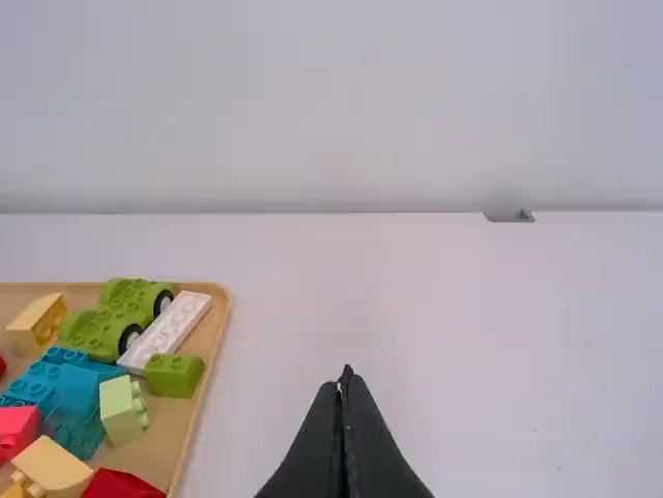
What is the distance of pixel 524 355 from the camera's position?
0.351 meters

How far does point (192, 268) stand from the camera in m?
0.452

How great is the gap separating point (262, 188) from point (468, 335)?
349 millimetres

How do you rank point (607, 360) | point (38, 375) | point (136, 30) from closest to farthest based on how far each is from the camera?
1. point (38, 375)
2. point (607, 360)
3. point (136, 30)

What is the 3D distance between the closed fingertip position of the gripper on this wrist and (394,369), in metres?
0.253

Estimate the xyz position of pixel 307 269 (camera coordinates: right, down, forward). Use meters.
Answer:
(-0.037, 0.018, 0.453)

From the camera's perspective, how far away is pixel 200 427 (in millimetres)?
289

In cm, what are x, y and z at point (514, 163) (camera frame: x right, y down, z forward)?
(24.5, -12.6, 56.8)

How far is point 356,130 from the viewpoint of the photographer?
0.536 metres

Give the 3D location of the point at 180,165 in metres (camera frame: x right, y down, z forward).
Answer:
(-0.219, -0.120, 0.552)

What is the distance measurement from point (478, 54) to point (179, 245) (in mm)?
433

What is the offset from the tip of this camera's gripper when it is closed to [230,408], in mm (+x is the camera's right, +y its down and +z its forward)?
(-83, 83, 209)

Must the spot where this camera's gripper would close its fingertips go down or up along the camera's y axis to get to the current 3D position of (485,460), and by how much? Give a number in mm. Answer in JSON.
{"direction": "down", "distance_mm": 106}

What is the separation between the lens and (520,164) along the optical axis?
0.569 metres

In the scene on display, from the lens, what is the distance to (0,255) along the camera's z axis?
0.467m

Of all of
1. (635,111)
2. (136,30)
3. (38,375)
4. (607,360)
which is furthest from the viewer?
(635,111)

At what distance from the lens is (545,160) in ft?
1.862

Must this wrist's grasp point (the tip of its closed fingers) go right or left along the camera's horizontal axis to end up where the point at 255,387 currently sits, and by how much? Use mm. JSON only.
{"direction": "left", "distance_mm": 68}

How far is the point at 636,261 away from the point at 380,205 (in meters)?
0.325

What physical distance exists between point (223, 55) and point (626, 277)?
529 mm

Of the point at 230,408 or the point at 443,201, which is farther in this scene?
the point at 443,201

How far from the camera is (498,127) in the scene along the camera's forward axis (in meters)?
0.539

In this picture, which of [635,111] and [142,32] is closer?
[142,32]

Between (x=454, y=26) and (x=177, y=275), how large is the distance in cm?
42.8

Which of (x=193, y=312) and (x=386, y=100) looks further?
(x=386, y=100)

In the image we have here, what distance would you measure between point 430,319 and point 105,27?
486 millimetres

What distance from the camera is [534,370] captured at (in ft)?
1.103
